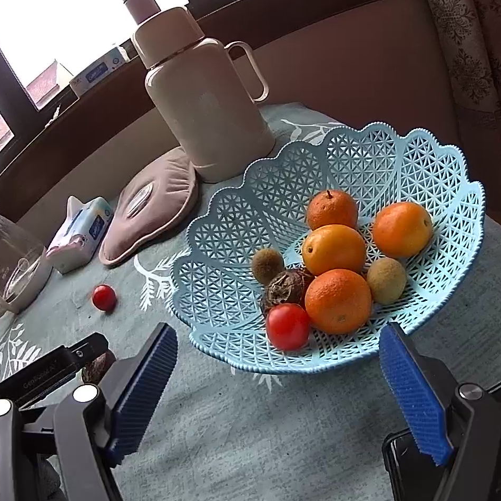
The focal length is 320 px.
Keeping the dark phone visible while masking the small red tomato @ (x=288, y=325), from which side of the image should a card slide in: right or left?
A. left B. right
A
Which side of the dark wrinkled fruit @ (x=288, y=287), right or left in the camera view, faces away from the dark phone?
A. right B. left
B
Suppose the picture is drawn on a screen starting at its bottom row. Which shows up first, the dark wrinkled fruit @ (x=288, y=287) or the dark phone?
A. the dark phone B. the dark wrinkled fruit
A
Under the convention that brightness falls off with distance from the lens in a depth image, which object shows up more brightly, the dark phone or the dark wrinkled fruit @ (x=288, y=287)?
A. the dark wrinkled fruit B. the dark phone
B
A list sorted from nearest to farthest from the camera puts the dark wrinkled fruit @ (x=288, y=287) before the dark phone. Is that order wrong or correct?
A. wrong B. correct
A
